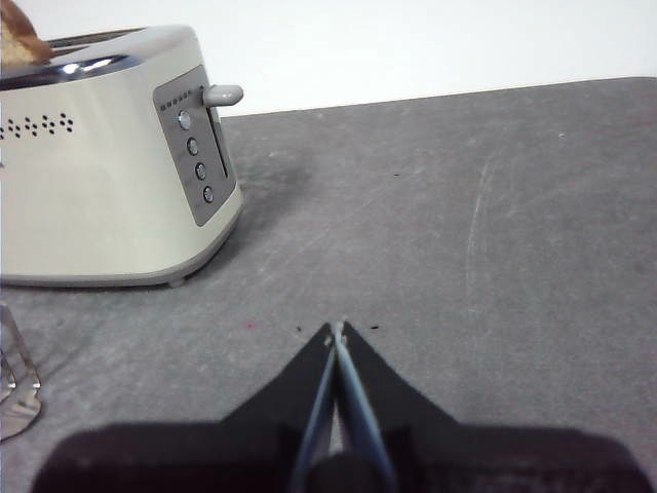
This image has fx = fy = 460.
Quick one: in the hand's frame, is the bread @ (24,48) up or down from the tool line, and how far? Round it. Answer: Shift 8 cm up.
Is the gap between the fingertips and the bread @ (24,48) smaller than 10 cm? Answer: No.
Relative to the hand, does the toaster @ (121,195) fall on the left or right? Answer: That's left.
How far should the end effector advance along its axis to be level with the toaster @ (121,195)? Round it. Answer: Approx. 21 cm.
